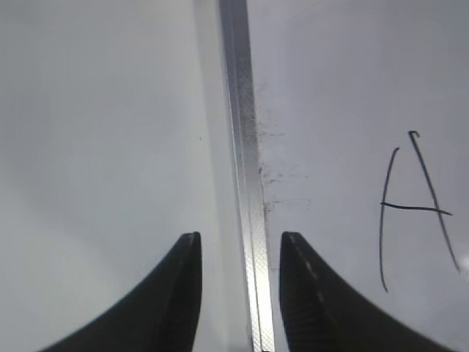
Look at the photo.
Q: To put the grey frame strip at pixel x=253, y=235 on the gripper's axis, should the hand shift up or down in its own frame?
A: down
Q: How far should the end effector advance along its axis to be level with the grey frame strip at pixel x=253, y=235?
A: ~126 mm
